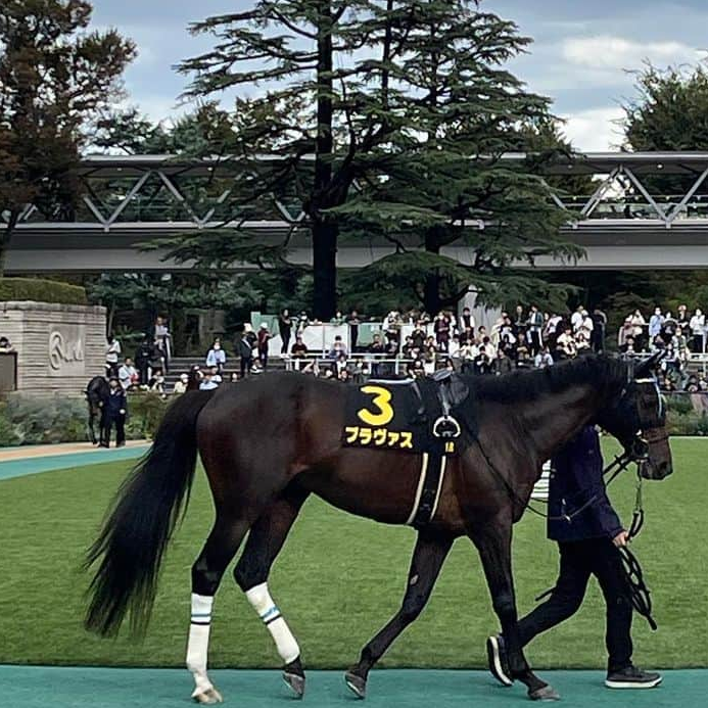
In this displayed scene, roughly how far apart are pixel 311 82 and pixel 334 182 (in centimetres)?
326

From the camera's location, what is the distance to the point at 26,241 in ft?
189

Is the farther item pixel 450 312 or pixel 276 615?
pixel 450 312

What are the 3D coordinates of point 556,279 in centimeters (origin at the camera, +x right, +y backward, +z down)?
(871, -6618, -321)

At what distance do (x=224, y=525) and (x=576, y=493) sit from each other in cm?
185

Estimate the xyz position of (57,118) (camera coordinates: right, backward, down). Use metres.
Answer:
(-9.77, -51.51, -7.80)

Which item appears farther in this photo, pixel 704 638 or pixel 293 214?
pixel 293 214

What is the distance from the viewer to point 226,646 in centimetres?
978

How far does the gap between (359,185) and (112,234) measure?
455 inches

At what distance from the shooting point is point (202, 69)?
46.9 meters

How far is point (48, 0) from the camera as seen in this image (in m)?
50.9

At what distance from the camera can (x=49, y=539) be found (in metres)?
15.1

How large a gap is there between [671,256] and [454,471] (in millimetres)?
49722

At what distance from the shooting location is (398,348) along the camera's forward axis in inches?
1584

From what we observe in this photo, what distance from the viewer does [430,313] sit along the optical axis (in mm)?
48180

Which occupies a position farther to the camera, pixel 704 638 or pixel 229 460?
pixel 704 638

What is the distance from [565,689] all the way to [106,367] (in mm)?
31854

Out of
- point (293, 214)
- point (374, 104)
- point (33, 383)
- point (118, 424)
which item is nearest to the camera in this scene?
point (118, 424)

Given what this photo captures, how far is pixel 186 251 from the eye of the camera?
4792 cm

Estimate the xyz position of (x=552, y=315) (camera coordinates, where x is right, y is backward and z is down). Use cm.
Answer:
(631, -4895, -124)

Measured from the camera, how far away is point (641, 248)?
184 ft

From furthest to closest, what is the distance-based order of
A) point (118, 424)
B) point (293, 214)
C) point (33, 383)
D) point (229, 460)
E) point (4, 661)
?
point (293, 214) → point (33, 383) → point (118, 424) → point (4, 661) → point (229, 460)

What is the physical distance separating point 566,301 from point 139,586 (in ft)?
141
